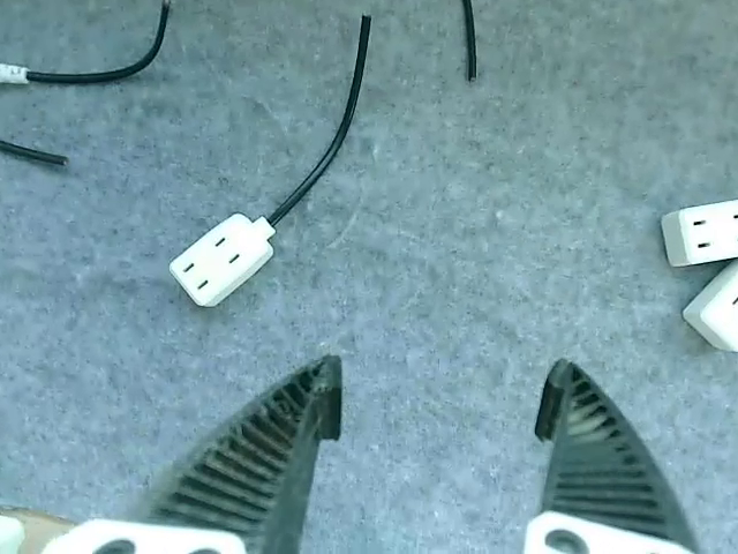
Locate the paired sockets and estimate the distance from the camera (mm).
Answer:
(703, 231), 275 mm

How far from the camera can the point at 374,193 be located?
0.299 metres

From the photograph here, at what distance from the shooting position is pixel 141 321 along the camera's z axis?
0.299 meters

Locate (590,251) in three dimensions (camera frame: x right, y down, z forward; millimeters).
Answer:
(118, -16, 294)

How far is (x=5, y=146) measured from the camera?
30.2 cm

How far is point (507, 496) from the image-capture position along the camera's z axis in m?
0.289

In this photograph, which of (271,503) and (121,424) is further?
(121,424)

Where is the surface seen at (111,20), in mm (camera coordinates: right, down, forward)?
(-160, -153, 308)

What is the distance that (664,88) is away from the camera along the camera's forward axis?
29.6 centimetres

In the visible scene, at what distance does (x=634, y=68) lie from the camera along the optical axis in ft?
0.974

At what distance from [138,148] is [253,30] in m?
0.095

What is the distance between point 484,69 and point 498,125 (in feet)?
0.108

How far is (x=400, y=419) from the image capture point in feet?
0.961

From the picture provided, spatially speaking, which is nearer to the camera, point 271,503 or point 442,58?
point 271,503

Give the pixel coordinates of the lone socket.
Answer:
[221, 260]

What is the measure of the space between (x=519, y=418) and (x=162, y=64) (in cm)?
28.9

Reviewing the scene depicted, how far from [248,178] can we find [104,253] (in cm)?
9.4

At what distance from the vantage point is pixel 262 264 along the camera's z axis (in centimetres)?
29.3
